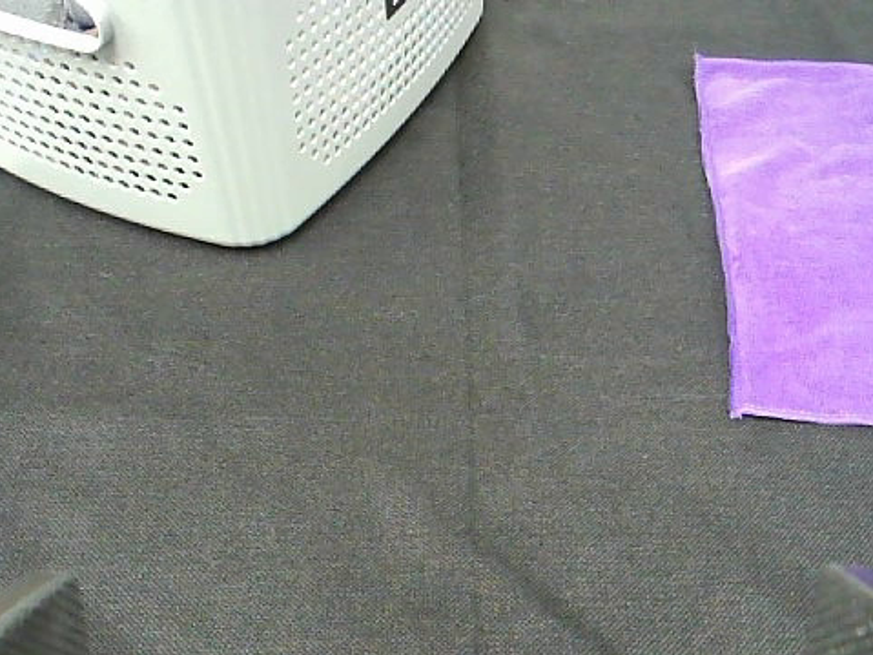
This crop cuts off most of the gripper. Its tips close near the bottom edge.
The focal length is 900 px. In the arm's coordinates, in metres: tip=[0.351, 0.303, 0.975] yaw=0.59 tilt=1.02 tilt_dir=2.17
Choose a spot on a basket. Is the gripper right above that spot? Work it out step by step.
Basket: at (215, 108)
Spot straight below the gripper: below the picture
Gap right in the picture ≈ -0.110 m
Gap up in the picture ≈ 0.325 m
Picture right, in the arm's axes = (cos(yaw), sin(yaw)) = (cos(0.59), sin(0.59)) = (0.831, 0.556)
Picture up, in the arm's axes = (-sin(yaw), cos(yaw)) = (-0.556, 0.831)
Move = gap right * picture right + gap up * picture up = -0.110 * (0.831, 0.556) + 0.325 * (-0.556, 0.831) = (-0.272, 0.209) m
New position = tip + move = (0.351, 0.303) + (-0.272, 0.209) = (0.079, 0.512) m
Length of the move = sqrt((-0.272)^2 + 0.209^2) = 0.343 m
Lined up (within 0.02 m)? 0.343 >= 0.02, so no
